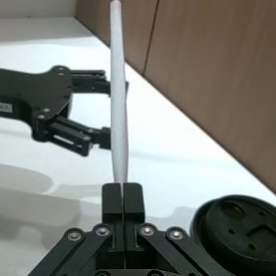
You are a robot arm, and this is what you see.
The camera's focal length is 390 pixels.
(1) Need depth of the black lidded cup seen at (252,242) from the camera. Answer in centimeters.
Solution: Looks like 29.9 centimeters.
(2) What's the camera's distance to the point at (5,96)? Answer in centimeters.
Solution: It's about 33.3 centimeters away.
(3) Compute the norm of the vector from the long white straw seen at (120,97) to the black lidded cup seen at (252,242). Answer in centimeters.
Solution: Around 16.4 centimeters, point to point.
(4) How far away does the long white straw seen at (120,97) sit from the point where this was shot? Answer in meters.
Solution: Maybe 0.203 meters.
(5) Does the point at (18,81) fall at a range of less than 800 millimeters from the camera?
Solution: yep
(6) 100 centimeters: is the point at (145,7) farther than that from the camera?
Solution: nope
